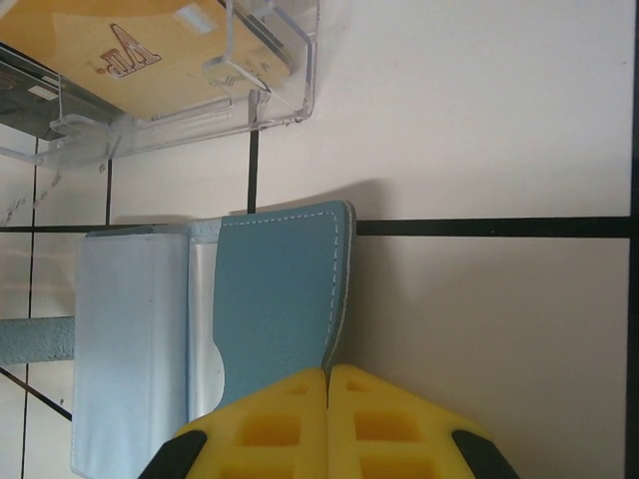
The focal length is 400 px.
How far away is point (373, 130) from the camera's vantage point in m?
0.102

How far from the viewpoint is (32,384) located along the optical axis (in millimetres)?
242

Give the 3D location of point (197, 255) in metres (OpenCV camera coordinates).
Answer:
(-0.043, 0.004, 0.138)

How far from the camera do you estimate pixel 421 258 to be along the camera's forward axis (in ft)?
0.306

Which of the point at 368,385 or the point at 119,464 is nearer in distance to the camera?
the point at 368,385

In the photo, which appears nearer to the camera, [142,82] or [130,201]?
[142,82]

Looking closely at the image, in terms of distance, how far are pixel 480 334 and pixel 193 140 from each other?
0.392ft

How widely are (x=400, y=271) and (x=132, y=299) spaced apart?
0.322 ft

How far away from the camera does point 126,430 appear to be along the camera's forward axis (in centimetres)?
13.8

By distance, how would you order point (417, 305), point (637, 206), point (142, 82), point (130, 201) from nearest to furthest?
point (637, 206) < point (417, 305) < point (142, 82) < point (130, 201)

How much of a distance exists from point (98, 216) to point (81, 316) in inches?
2.25

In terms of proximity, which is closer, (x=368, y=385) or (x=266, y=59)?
(x=368, y=385)

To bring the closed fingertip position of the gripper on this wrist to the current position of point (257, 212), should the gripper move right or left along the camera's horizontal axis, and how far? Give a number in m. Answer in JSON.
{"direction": "left", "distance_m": 0.022}

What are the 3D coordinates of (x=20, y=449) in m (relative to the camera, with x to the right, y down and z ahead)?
(-0.191, 0.132, 0.250)

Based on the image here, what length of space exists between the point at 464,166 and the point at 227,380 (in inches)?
3.63

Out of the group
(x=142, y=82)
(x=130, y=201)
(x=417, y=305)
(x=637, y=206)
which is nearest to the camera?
(x=637, y=206)

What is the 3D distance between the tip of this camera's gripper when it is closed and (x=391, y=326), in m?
0.022

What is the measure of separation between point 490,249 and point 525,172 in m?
0.017

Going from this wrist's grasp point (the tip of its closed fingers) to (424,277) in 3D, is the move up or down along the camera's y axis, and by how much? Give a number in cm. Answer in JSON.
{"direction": "up", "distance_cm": 2.6}

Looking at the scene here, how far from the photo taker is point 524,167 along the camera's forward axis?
0.264ft

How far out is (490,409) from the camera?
83 mm

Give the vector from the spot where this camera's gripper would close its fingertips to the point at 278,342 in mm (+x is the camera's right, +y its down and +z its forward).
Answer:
(-13, -8, 14)

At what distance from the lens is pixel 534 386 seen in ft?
0.257

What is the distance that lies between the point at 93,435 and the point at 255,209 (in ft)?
0.361

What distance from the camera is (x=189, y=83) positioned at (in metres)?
0.131

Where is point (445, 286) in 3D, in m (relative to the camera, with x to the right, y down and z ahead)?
(0.029, 0.010, 0.090)

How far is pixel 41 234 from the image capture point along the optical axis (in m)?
0.239
